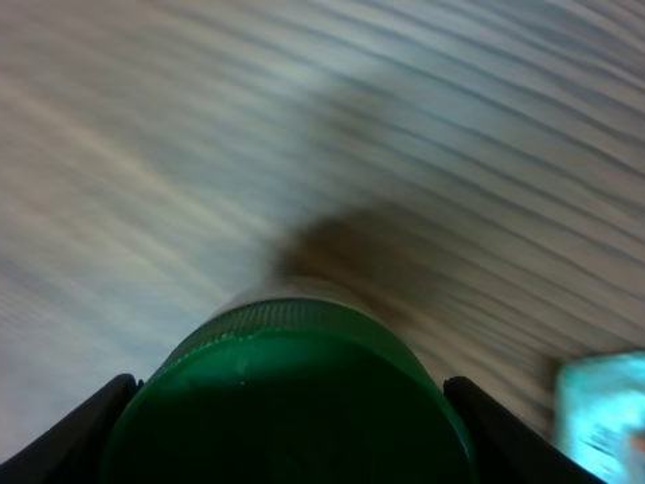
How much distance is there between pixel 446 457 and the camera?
68 mm

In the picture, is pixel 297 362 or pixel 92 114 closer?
pixel 297 362

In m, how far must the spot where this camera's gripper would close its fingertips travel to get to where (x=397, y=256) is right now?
0.09

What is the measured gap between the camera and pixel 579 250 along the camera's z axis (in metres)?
0.17

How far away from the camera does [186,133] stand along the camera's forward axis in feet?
0.56

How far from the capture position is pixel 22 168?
18.1 cm

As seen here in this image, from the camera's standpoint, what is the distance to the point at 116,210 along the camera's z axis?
18.2cm

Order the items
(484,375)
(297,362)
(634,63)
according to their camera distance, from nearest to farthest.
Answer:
(297,362)
(634,63)
(484,375)

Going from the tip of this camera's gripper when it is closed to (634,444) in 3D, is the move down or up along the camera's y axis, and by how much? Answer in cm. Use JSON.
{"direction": "down", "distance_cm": 4.3}

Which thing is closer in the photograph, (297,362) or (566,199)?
(297,362)

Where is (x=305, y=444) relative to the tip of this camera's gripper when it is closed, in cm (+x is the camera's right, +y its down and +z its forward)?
(0.2, -0.2, -2.6)

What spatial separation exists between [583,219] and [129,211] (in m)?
0.18

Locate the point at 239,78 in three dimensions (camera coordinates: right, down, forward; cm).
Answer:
(-3.2, -6.3, 16.5)

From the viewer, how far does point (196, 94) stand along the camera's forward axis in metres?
0.17

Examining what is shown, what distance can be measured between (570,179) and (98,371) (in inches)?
8.62

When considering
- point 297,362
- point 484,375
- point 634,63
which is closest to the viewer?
point 297,362

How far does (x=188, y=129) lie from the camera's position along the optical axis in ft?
0.56

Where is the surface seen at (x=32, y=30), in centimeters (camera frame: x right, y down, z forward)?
(-11.5, -8.4, 16.6)

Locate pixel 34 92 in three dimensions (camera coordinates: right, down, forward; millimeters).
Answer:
(-118, -62, 172)

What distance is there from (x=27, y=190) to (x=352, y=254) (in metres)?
0.14

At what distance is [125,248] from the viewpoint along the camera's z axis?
186 millimetres

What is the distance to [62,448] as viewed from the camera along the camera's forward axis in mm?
64

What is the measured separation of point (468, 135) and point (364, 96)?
0.04m

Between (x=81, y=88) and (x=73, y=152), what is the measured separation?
0.03 m

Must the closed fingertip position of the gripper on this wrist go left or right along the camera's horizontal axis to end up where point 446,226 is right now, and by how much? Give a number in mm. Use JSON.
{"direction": "right", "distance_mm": 53}

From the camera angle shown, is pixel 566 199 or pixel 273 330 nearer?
pixel 273 330

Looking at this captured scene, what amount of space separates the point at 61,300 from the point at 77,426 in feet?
0.49
